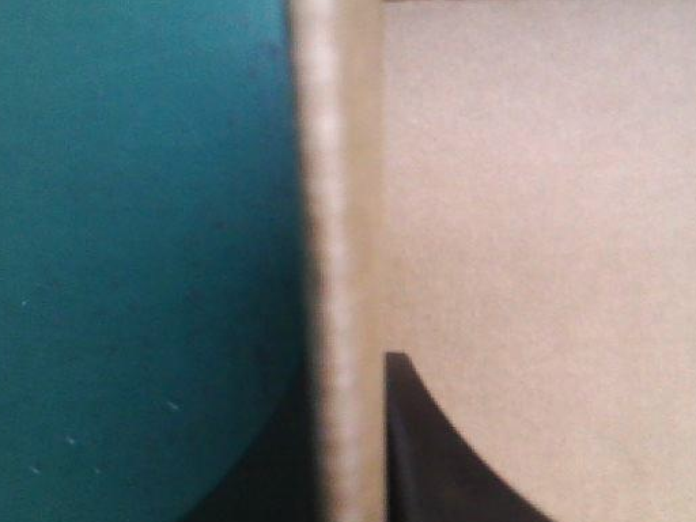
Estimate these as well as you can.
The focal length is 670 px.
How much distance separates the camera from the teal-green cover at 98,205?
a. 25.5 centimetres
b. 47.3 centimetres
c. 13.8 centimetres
c

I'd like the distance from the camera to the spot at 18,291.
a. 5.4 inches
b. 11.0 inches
a

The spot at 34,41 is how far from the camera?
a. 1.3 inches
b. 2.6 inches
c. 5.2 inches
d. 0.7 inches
c

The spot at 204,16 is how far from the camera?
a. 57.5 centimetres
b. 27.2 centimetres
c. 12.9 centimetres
c

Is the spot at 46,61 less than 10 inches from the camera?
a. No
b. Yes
b

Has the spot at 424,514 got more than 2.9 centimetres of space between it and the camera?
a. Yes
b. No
a

